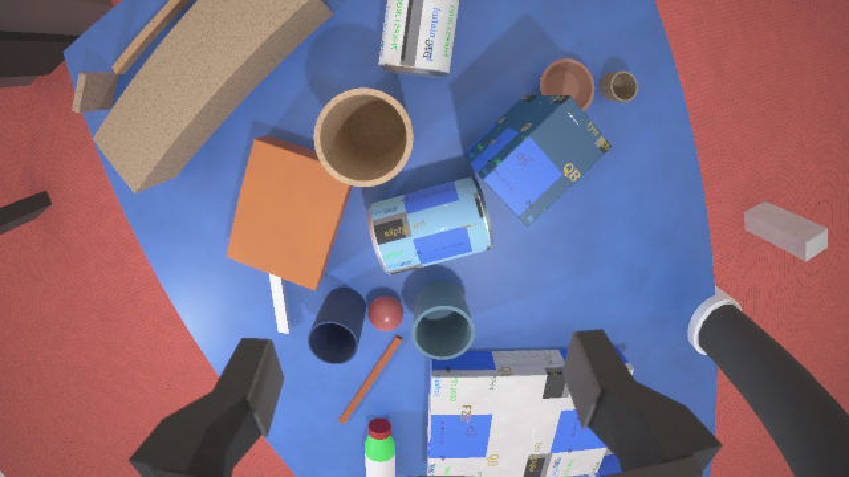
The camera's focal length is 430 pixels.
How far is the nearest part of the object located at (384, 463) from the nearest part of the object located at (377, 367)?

27 millimetres

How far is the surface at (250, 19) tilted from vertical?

90°

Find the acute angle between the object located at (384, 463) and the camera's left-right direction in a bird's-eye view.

87°

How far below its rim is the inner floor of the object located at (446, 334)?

66 millimetres

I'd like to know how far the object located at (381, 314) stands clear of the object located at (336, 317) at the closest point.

5 millimetres

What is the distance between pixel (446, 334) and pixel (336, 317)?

129 millimetres

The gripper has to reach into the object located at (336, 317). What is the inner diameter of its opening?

49 millimetres

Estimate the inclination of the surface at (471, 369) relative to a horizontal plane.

90°

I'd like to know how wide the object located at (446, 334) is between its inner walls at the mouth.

57 millimetres

